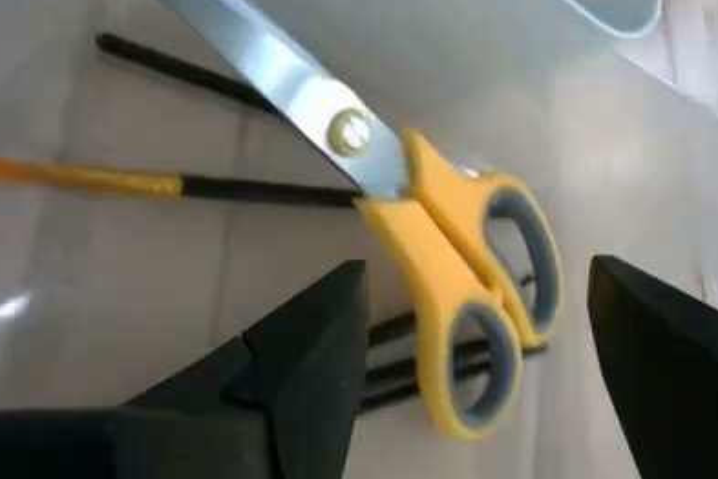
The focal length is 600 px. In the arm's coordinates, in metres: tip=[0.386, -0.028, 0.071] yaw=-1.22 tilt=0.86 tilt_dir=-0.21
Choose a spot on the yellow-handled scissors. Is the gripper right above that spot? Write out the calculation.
Yellow-handled scissors: pixel (421, 240)
Where the gripper would land: (323, 331)
Offset right in the picture ~ 0.010 m
Offset up in the picture ~ 0.020 m
Picture right, in the arm's axes = (cos(yaw), sin(yaw)) = (cos(-1.22), sin(-1.22)) = (0.344, -0.939)
Picture up, in the arm's axes = (-sin(yaw), cos(yaw)) = (0.939, 0.344)
Move = offset right * picture right + offset up * picture up = 0.010 * (0.344, -0.939) + 0.020 * (0.939, 0.344) = (0.022, -0.003) m
Goal = tip + move = (0.386, -0.028) + (0.022, -0.003) = (0.408, -0.031) m
Length of the move = sqrt(0.022**2 + (-0.003)**2) = 0.022 m
Lined up (within 0.02 m)? 0.022 >= 0.02, so no
